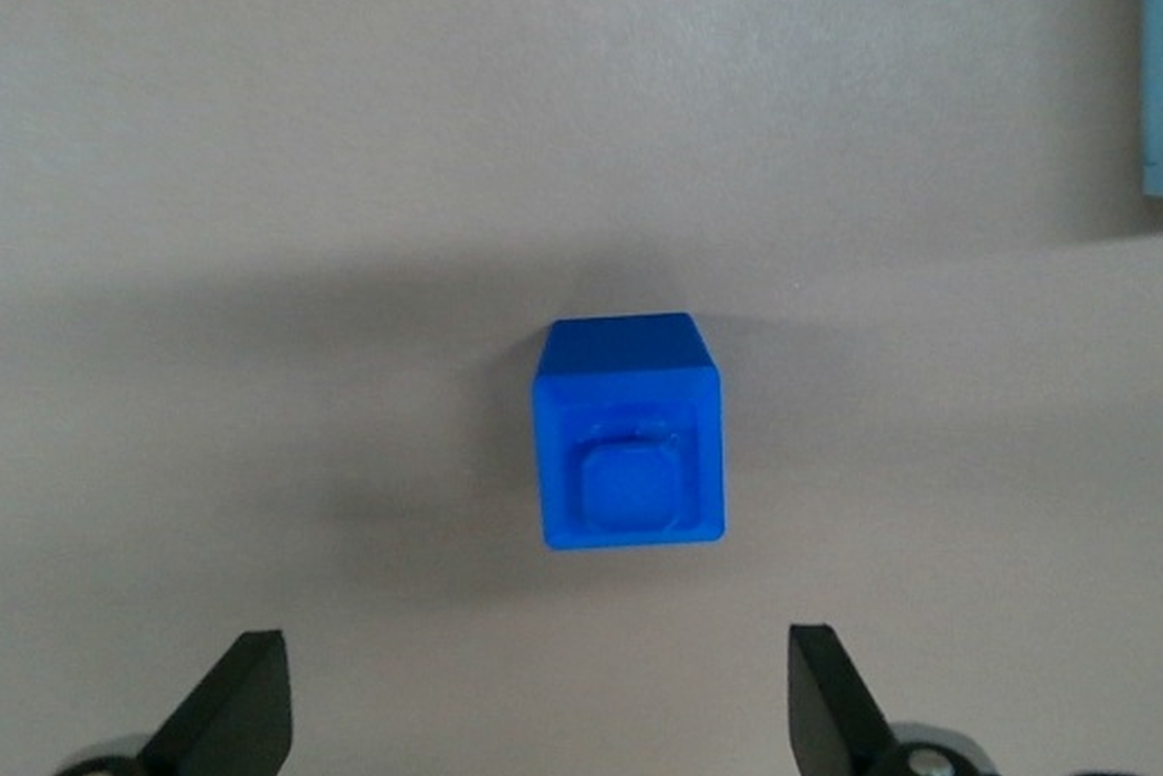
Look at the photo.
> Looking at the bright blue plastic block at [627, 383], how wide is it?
Best guess: 4.5 centimetres.
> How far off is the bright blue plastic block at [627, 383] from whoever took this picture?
Around 20.7 centimetres.
